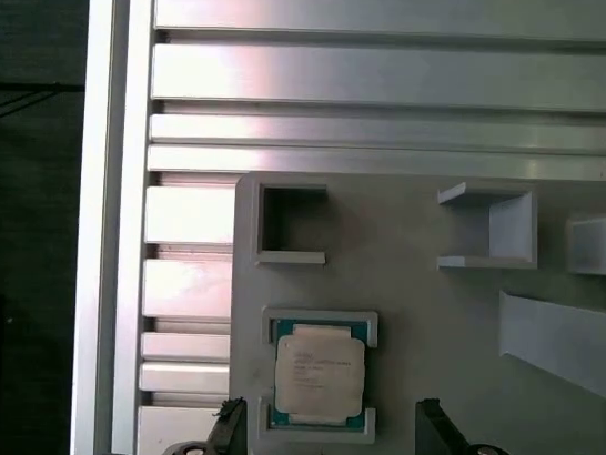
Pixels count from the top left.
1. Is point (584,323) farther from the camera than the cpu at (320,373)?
no
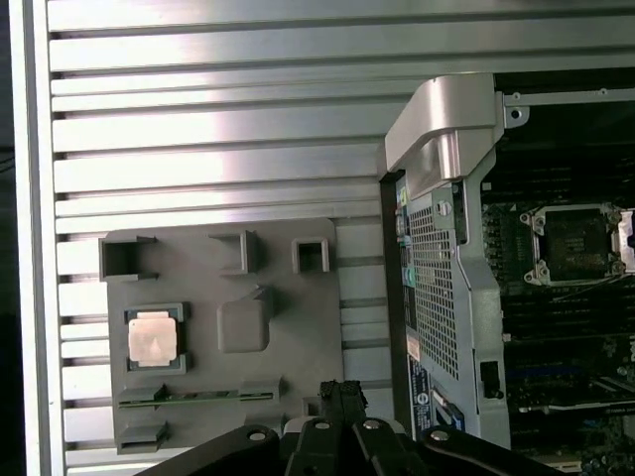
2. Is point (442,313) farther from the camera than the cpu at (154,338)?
no
